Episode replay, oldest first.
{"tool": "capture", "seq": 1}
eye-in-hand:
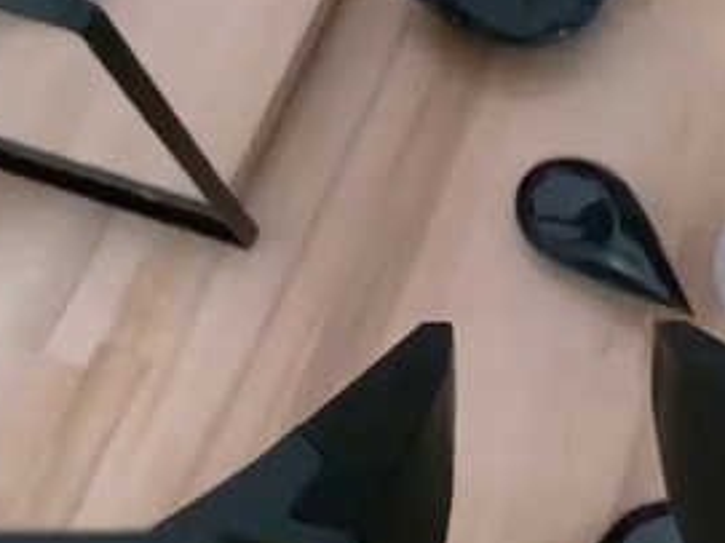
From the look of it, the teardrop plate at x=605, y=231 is 0.365 meters from the camera.
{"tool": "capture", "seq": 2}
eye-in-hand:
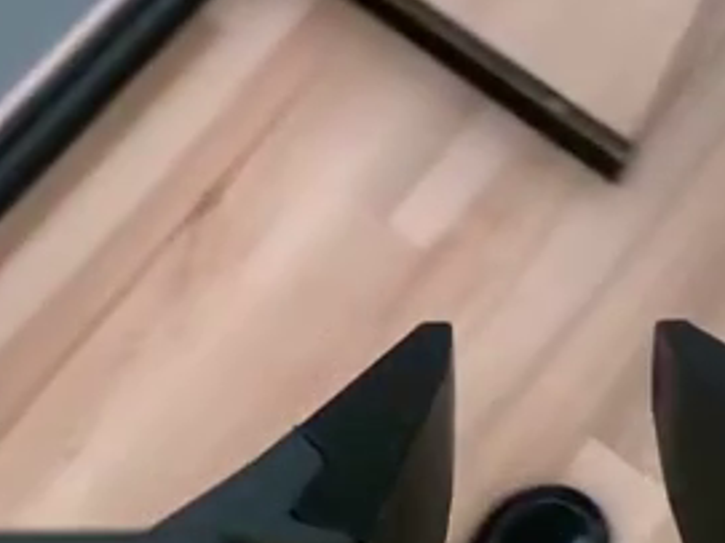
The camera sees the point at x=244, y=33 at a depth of 0.399 meters.
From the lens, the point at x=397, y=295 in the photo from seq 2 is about 0.362 meters away.
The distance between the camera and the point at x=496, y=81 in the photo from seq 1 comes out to 0.414 meters.
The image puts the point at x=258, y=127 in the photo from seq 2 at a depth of 0.388 meters.
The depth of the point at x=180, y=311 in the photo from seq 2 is 0.374 meters.
